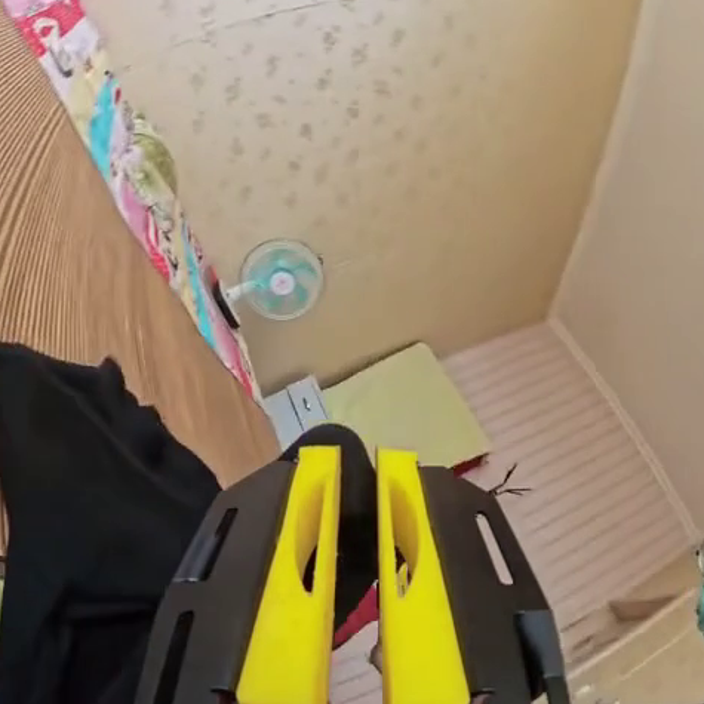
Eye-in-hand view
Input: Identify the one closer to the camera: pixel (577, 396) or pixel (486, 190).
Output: It looks like pixel (486, 190) is nearer.
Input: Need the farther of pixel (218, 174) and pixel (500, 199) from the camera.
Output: Pixel (500, 199) lies farther out.
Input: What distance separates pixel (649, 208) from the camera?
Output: It's 2.76 m away.
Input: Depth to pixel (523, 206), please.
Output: 3.19 m from the camera.
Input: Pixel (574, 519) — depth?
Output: Maybe 3.33 m.
